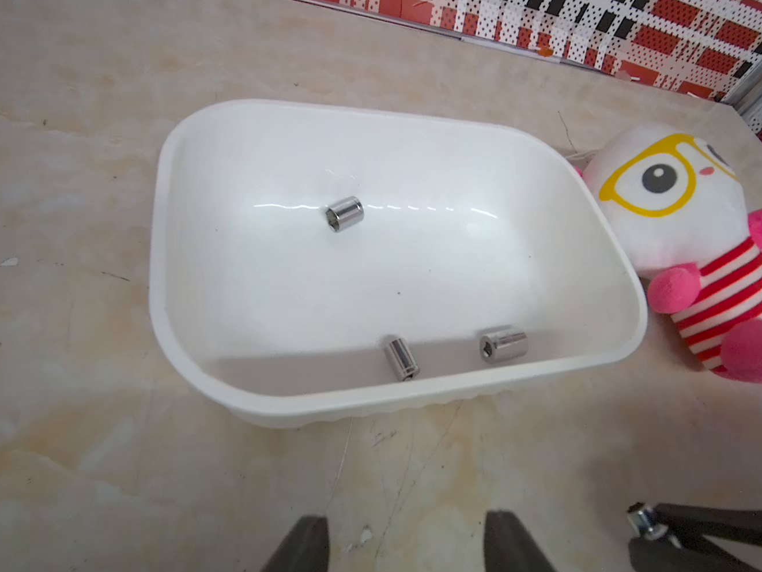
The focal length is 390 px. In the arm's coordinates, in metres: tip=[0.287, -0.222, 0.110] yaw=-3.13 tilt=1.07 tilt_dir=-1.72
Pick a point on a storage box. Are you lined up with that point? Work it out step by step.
Storage box: pixel (158, 272)
Where the gripper would land, going straight down: (342, 557)
Offset right in the image ≈ -0.088 m
Offset up in the image ≈ 0.084 m
Image right, in the arm's axes = (cos(yaw), sin(yaw)) = (cos(-3.13), sin(-3.13)) = (-1.000, -0.012)
Image up, in the arm's axes = (-sin(yaw), cos(yaw)) = (0.012, -1.000)
Move = offset right × image right + offset up × image up = -0.088 × (-1.000, -0.012) + 0.084 × (0.012, -1.000) = (0.089, -0.083) m
Target = tip + move = (0.287, -0.222) + (0.089, -0.083) = (0.376, -0.305) m
Distance to move = √(0.089² + (-0.083)²) = 0.122 m
Lined up (within 0.02 m)? 0.122 ≥ 0.02, so no
